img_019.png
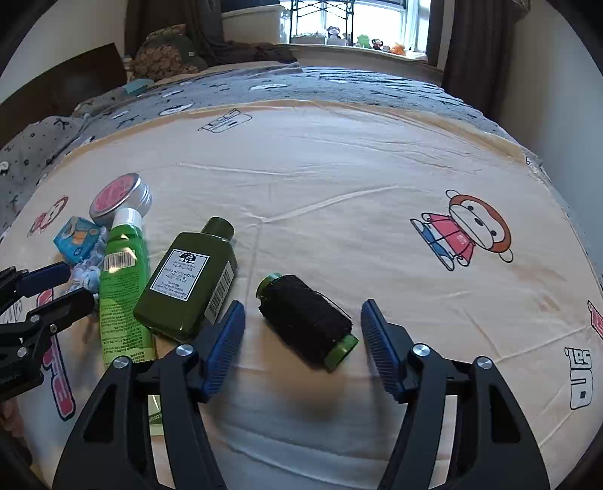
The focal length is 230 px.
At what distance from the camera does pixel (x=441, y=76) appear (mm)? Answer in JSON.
{"value_mm": 941}
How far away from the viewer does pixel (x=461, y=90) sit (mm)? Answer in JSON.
{"value_mm": 876}
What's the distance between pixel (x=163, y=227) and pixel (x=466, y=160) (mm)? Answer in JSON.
{"value_mm": 369}
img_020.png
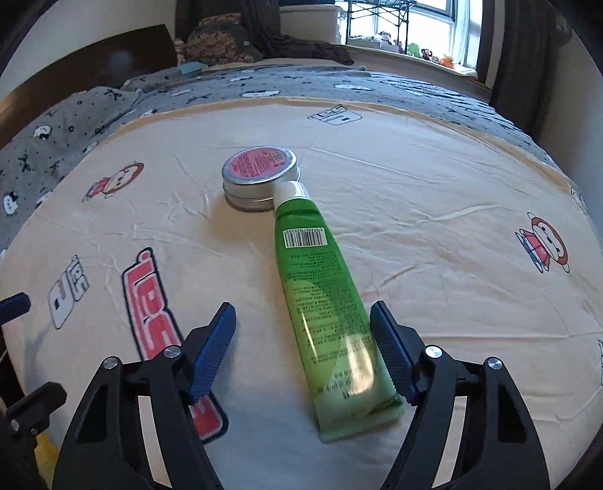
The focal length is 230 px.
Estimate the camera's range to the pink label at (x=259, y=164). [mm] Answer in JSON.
{"value_mm": 185}
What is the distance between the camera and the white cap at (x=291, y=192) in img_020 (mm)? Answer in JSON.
{"value_mm": 162}
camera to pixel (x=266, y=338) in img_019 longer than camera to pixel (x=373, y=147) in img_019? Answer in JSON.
{"value": false}
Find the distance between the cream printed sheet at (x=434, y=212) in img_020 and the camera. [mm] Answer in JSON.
{"value_mm": 182}
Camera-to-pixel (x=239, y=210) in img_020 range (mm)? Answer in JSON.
{"value_mm": 187}
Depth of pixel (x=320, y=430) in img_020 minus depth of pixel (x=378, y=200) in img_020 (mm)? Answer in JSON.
{"value_mm": -103}
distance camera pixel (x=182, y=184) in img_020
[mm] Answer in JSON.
{"value_mm": 221}
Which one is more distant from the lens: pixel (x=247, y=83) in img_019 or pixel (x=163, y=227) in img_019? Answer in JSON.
{"value": "pixel (x=247, y=83) in img_019"}
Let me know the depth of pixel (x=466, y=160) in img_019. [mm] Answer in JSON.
{"value_mm": 247}
